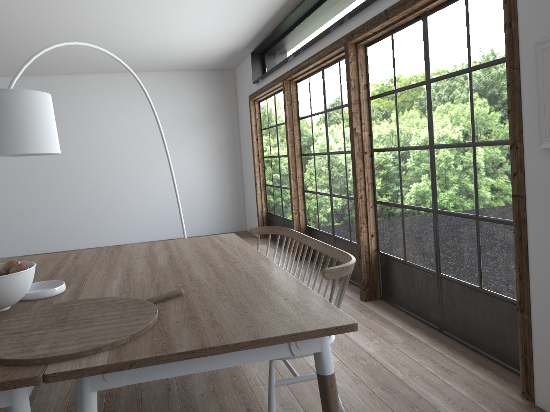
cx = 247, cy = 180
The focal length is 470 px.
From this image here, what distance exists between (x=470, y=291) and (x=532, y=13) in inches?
64.2

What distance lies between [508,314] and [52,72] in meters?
6.98

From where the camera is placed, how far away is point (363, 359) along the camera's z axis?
9.61 feet

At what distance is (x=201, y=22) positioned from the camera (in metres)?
5.33

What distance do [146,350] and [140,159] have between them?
6.77 metres

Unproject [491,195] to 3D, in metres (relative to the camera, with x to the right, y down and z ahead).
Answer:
(1.37, 0.08, 2.66)

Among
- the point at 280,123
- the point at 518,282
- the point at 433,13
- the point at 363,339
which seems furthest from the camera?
the point at 280,123

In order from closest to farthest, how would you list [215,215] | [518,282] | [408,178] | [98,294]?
[98,294] → [518,282] → [408,178] → [215,215]

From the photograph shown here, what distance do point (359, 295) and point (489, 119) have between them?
2.10 metres

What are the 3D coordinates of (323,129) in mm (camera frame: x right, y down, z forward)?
(794, -535, 4968)

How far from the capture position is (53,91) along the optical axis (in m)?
7.61

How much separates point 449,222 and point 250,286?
1.66m

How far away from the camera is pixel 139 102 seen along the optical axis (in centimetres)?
792

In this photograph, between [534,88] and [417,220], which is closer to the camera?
[534,88]

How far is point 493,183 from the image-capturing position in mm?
2644

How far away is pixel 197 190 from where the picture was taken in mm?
8181

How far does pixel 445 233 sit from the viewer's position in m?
3.10

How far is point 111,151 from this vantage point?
25.7ft

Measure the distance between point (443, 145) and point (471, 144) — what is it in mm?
263

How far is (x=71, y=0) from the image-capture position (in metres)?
4.34

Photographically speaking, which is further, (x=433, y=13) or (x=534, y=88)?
(x=433, y=13)

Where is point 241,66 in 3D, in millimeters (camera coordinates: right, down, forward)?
(-98, -1856, 7729)

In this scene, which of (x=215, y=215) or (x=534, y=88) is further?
(x=215, y=215)
